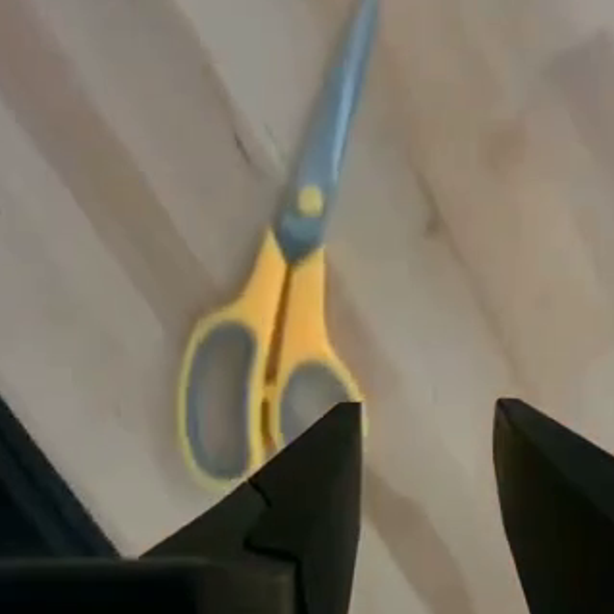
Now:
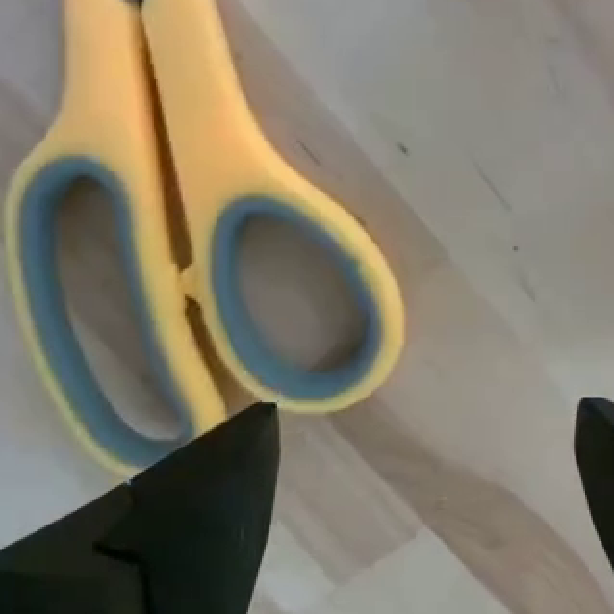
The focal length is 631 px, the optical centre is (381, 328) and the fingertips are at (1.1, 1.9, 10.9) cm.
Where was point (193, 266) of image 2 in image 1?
[274, 385]
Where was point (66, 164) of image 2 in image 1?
[232, 325]
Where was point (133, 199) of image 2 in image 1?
[258, 348]
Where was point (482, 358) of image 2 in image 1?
[408, 440]
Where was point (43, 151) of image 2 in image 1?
[223, 315]
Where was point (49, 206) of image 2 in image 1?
[211, 343]
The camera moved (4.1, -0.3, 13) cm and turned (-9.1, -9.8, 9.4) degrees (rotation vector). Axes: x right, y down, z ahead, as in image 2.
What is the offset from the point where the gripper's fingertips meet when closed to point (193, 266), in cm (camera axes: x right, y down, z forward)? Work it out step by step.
Same point in image 1: (274, 385)
Lens distortion: small
With the camera's turn undone = (274, 385) rotated by (9.1, 9.8, -9.4) degrees = (385, 292)
Disparity in x = 385 - 193 = 192 px
Pixels from centre = 385 - 381 = 4 px
Depth = (focal length × move right - pixels from centre × move ahead) / disparity = (631 × 4.1 - 4 × 13) / 192 = (2587.1 - 52) / 192 = 2535.1 / 192 = 13.2 cm
Right of the camera = (x - centre x) × depth / focal length = (193 - 381) × 13.2 / 631 = -3.9 cm
Down from the camera = (y - centre y) × depth / focal length = (266 - 328) × 13.2 / 631 = -1.3 cm
Offset = (right, down, depth) - fingertips = (-3.9, -1.3, 13.2) - (1.1, 1.9, 10.9) = (-5.0, -3.2, 2.3) cm
Is that point where the fingertips would close? no
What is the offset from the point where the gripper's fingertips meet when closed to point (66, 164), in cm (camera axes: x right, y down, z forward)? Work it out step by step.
Same point in image 1: (232, 325)
Lens distortion: small
With the camera's turn undone = (232, 325) rotated by (9.1, 9.8, -9.4) degrees = (335, 241)
Disparity in x = 335 - 66 = 269 px
Pixels from centre = 335 - 381 = -46 px
Depth = (focal length × move right - pixels from centre × move ahead) / disparity = (631 × 4.1 - (-46) × 13) / 269 = (2587.1 - (-598)) / 269 = 3185.1 / 269 = 11.8 cm
Right of the camera = (x - centre x) × depth / focal length = (66 - 381) × 11.8 / 631 = -5.9 cm
Down from the camera = (y - centre y) × depth / focal length = (164 - 328) × 11.8 / 631 = -3.1 cm
Offset = (right, down, depth) - fingertips = (-5.9, -3.1, 11.8) - (1.1, 1.9, 10.9) = (-7.0, -5.0, 0.9) cm
Is that point where the fingertips would close? no
